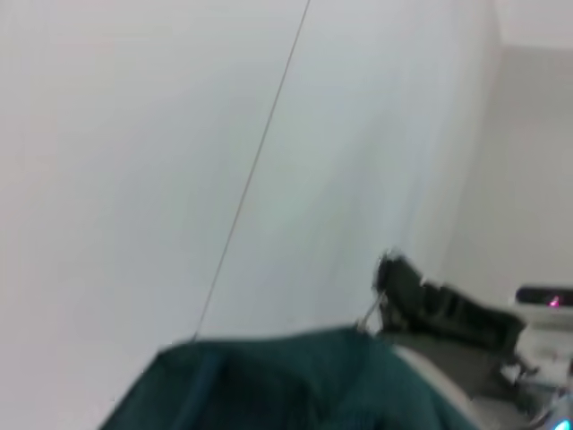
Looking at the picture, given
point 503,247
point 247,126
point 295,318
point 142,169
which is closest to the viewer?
point 142,169

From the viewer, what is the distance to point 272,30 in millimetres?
710

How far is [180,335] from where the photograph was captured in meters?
0.68

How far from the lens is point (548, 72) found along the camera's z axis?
174.5 cm

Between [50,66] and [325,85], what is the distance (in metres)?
0.47

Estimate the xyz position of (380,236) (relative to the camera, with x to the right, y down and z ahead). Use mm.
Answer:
(217, 41, 1188)

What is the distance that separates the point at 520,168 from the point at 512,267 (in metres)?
0.31

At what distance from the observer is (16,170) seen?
0.46 m

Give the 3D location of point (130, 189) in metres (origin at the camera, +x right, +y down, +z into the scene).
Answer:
(-0.155, -0.029, 0.563)

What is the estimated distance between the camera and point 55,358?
0.53 m

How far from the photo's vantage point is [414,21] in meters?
1.09

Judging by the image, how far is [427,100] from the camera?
4.114 ft

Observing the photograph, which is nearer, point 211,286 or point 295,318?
point 211,286

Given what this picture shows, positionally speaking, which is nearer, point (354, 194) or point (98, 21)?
point (98, 21)

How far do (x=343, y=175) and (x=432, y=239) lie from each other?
669mm

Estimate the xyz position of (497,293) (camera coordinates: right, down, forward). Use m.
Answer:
(0.646, 0.227, 1.640)

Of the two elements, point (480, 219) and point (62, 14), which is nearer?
point (62, 14)

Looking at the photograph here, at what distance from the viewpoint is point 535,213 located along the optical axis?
1656 millimetres

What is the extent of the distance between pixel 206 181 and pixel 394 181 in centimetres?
63.1

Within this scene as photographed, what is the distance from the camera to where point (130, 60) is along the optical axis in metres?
0.53

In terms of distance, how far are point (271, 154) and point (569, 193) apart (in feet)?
4.04

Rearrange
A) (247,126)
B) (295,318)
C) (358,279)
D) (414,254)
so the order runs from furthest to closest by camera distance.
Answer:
(414,254)
(358,279)
(295,318)
(247,126)

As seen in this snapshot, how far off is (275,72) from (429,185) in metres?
0.78
